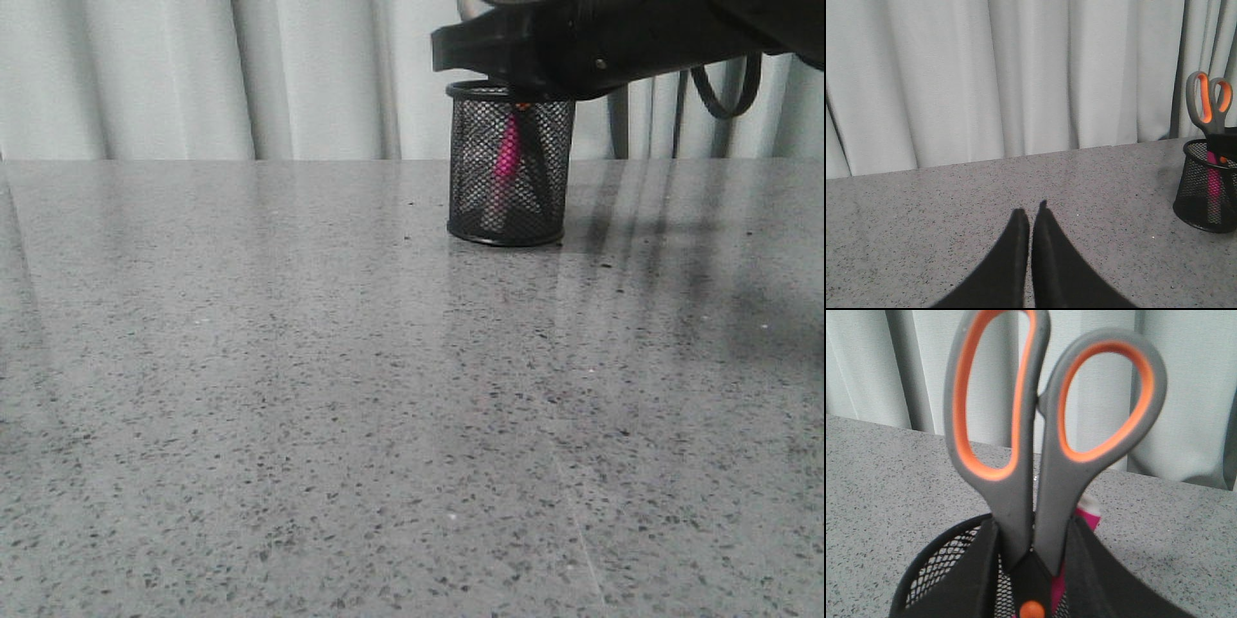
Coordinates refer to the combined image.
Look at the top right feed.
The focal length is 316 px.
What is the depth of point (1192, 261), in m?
0.368
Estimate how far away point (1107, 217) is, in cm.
44.0
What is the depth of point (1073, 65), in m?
0.587
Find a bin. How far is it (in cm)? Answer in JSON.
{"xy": [1207, 186], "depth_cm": 39.8}
